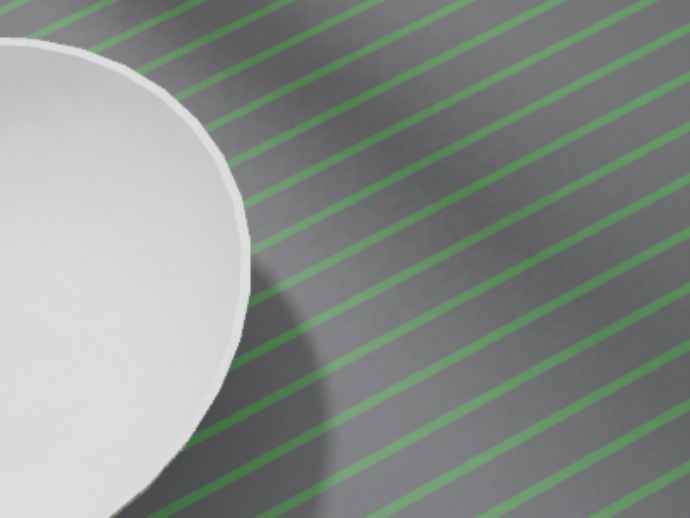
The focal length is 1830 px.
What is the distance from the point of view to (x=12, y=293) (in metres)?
0.612

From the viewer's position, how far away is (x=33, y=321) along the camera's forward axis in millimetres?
605

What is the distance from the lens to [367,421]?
22.59 inches

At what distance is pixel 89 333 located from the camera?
0.600 m

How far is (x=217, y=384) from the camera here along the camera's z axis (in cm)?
53.0

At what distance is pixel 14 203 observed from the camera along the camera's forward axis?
0.624 metres

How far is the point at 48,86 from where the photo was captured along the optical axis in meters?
0.611

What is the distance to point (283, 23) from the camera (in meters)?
0.661

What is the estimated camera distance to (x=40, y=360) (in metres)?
0.597
